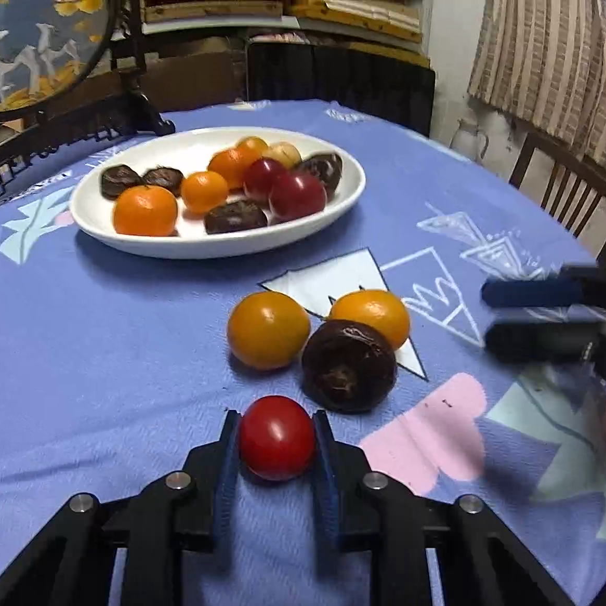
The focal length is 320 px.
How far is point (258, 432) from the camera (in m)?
0.107
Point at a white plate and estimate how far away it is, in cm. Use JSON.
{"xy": [223, 245], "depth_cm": 17.1}
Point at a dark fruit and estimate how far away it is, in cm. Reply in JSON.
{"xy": [348, 365], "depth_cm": 12.7}
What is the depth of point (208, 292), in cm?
18.8
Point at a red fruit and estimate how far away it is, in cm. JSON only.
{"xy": [277, 438], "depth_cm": 10.6}
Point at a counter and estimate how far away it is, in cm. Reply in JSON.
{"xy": [46, 354], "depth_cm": 15.5}
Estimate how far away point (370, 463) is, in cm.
12.6
